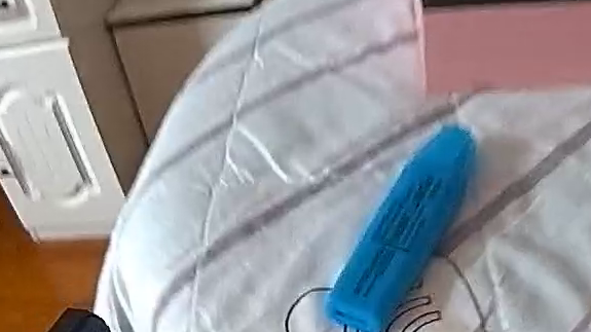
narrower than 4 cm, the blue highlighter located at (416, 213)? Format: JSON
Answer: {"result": true}
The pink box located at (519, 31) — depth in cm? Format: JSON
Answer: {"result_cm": 29.3}
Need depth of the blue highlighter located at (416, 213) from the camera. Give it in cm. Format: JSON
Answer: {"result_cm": 22.8}
